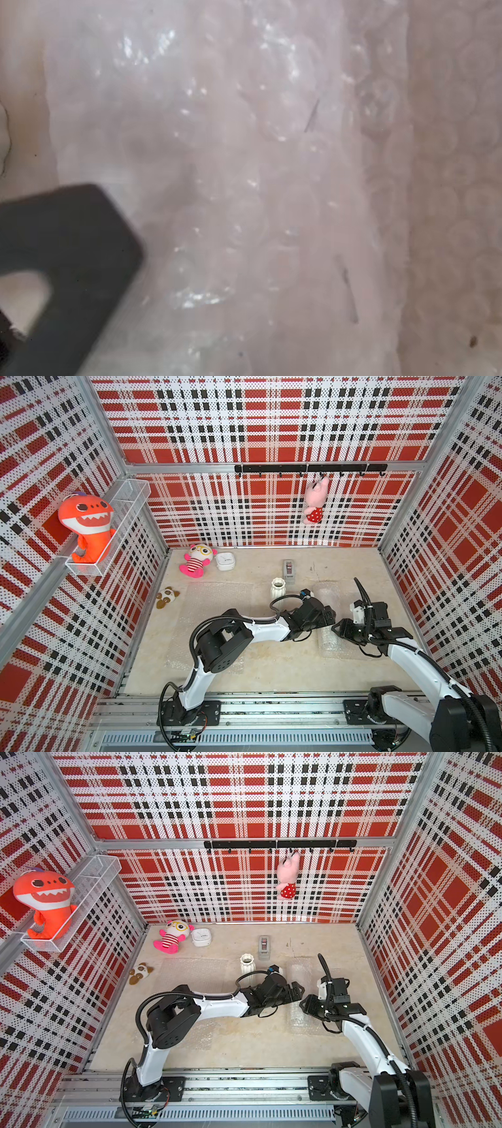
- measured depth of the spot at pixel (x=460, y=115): 13.9 cm
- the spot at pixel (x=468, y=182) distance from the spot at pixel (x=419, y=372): 5.9 cm
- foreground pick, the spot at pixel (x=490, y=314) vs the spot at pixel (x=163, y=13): the spot at pixel (x=163, y=13)
